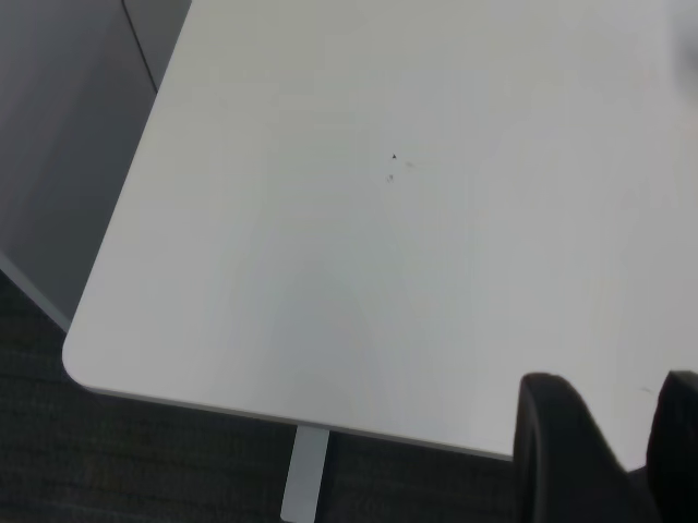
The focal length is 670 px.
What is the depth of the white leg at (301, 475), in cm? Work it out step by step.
Physical span ≈ 5.5 cm
Endpoints: (288, 473), (320, 478)
Span in pixels = √((320 - 288)² + (478 - 473)²) = 32 px
Depth = focal length · physical span / span in pixels = 670 · 5.5 / 32 = 115.2 cm
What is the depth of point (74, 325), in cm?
51.4
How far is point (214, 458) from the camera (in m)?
1.17
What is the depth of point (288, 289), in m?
0.52
